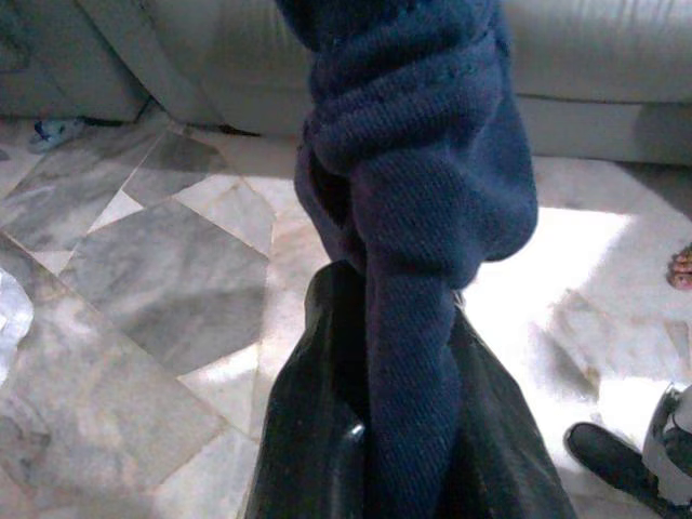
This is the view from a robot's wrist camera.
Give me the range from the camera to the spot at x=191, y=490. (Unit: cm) roughly 72.4 centimeters
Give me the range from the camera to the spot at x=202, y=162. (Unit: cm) roughly 106.8 centimeters
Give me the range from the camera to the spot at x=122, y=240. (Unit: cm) roughly 98.5 centimeters
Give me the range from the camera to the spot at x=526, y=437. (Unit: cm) roughly 5.8 centimeters
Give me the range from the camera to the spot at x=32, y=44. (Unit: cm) roughly 90.7 centimeters
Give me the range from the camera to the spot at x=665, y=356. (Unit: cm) roughly 74.8 centimeters
